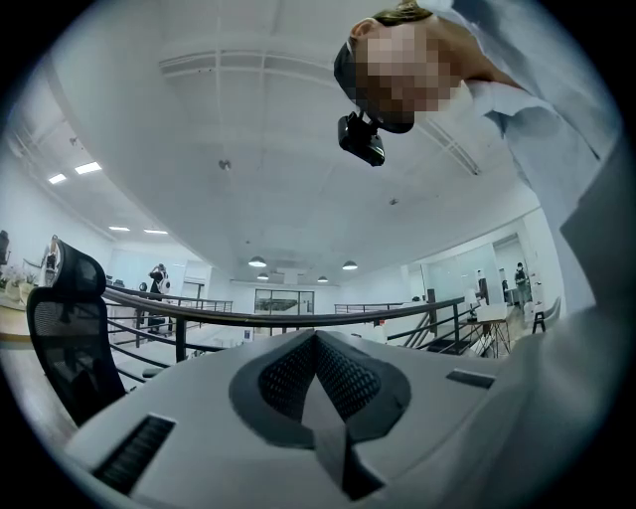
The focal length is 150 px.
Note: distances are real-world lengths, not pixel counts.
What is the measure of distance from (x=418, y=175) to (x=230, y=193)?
4.378 meters

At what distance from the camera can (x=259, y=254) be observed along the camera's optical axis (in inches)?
262.48

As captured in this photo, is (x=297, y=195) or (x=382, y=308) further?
(x=382, y=308)

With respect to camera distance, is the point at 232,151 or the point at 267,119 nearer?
the point at 267,119

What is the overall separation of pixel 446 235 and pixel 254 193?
4710mm

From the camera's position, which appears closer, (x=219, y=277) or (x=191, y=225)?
(x=191, y=225)

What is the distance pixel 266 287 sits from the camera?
7.648 m

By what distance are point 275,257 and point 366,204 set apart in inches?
197.69

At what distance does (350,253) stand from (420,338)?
173.85 inches

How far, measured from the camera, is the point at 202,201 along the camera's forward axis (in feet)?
9.917

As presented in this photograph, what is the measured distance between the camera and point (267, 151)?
231.0 cm

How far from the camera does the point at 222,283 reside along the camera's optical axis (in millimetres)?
6075

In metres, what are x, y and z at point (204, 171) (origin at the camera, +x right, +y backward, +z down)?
(-2.363, -2.456, -1.734)

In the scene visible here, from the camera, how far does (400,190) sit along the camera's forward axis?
3.190 m

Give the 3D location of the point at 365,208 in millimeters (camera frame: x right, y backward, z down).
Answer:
(1332, -3930, -1269)

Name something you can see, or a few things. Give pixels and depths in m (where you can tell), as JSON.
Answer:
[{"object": "black mesh office chair", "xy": [61, 337]}, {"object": "dark railing", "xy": [249, 319], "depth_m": 0.828}, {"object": "ceiling lights", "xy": [257, 262], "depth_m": 4.155}, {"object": "pale sleeve", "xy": [561, 159]}]

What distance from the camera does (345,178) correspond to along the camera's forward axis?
2966 millimetres

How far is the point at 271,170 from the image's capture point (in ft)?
8.978
